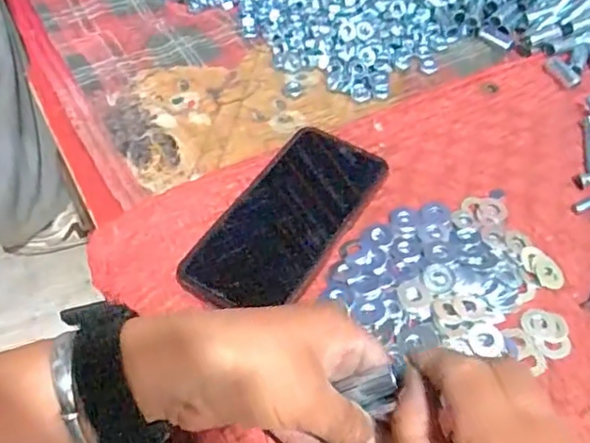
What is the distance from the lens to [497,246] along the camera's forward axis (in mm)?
409

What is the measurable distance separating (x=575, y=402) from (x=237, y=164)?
0.917 feet

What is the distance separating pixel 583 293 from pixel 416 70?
249 mm

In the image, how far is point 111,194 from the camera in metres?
0.44

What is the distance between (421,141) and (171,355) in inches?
11.93

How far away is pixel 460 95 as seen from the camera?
0.51 meters

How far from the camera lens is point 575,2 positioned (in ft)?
1.82

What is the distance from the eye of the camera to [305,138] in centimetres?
45.5

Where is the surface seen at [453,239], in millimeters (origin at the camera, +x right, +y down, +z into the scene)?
(111, 13, 410)

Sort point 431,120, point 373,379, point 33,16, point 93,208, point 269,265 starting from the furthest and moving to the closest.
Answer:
point 33,16
point 431,120
point 93,208
point 269,265
point 373,379

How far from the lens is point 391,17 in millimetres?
559

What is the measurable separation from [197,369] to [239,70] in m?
0.34

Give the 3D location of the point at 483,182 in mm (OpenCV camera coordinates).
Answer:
(146, -30, 454)

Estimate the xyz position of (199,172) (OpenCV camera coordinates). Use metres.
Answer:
(-0.074, -0.038, 0.449)

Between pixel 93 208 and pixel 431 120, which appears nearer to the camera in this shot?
pixel 93 208

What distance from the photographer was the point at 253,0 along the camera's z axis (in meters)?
0.58

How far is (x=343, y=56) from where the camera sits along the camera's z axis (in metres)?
0.52

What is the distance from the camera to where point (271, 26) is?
550 millimetres

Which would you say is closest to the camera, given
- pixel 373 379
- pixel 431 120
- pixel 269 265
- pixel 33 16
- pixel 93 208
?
pixel 373 379

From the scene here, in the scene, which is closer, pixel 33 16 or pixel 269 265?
pixel 269 265

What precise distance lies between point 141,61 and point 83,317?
336 millimetres

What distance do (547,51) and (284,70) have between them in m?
0.24

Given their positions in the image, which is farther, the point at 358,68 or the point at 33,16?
the point at 33,16
